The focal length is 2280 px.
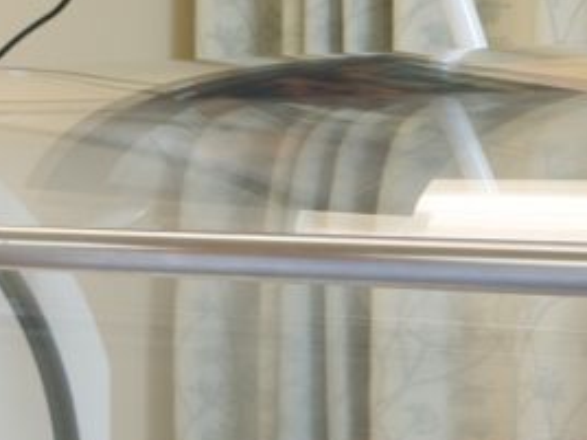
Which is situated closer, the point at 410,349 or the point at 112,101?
the point at 410,349

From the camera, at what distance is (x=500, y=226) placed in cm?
116

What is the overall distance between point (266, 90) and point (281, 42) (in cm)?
171

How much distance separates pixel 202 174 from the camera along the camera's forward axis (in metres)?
1.32

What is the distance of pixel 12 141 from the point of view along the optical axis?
145cm

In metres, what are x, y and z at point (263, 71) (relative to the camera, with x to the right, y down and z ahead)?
(-0.02, -0.10, 1.50)

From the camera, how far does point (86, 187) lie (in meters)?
1.37

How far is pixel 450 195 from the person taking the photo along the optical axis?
120 centimetres

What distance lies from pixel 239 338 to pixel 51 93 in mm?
320

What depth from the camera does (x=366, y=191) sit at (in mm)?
1238

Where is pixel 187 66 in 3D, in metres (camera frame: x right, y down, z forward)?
(-0.07, -0.11, 1.56)

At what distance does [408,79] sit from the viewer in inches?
56.1

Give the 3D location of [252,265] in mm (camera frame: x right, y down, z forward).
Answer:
(-22, 25, 1237)

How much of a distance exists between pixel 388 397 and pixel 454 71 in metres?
0.29

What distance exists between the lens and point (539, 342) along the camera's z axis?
1.16 m

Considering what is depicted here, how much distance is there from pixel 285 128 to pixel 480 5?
157 cm

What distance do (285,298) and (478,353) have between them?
0.13 m

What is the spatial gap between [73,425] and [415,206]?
29 centimetres

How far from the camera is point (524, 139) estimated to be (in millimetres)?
1245
